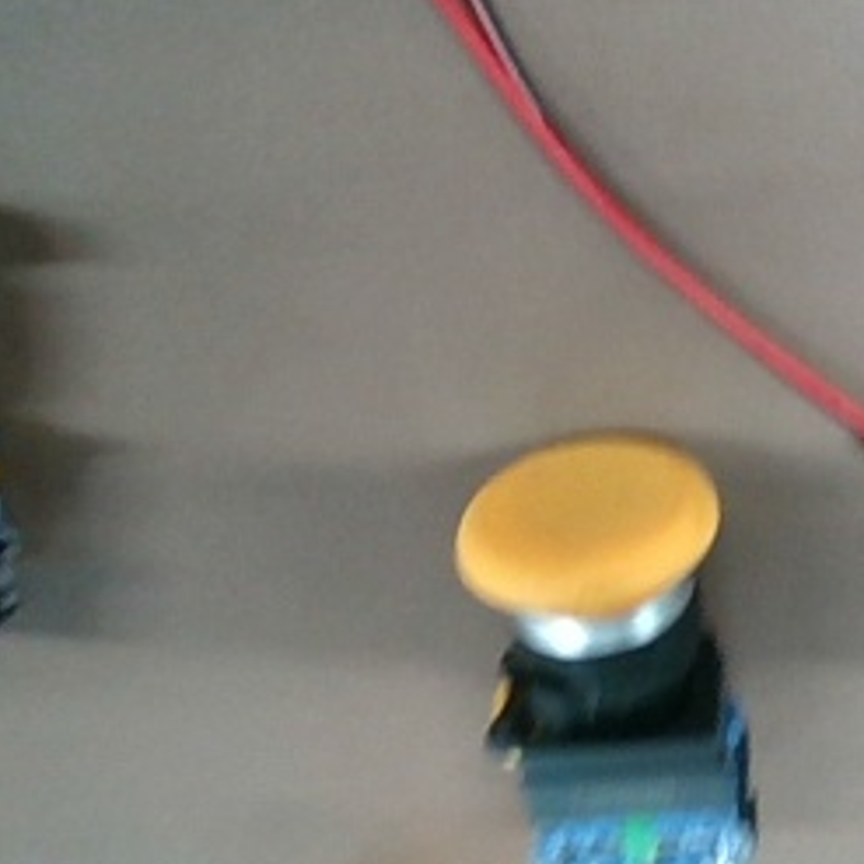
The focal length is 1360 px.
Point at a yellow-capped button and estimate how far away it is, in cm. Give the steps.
Pixel: (589, 526)
Edges: (459, 526), (715, 526)
Apparent size = 715 - 459 = 256 px
True size: about 3.8 cm
Distance = focal length * true size / apparent size = 1360 * 3.8 / 256 = 20.2 cm
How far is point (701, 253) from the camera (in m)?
0.20
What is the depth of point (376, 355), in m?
0.21
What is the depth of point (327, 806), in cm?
25.6
